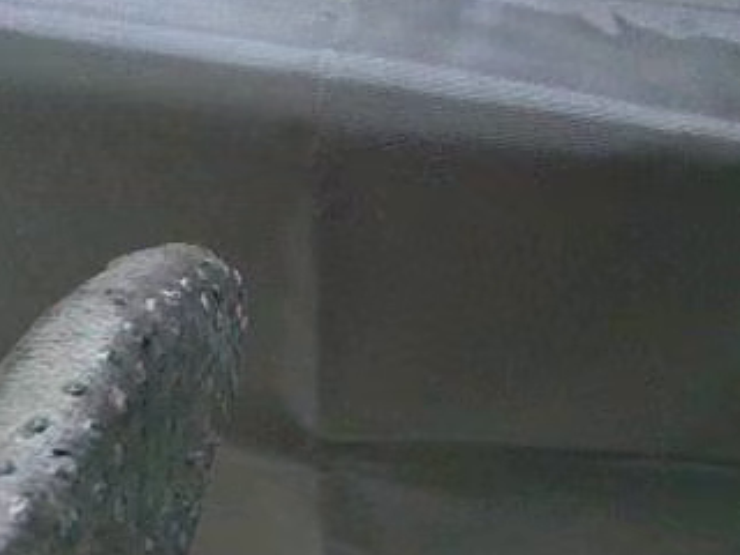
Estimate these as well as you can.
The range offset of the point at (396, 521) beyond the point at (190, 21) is 6.3 inches.
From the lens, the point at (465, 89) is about 8.2 inches away.
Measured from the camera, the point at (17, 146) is 9.2 inches away.
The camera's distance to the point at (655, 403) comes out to 11.0 inches.
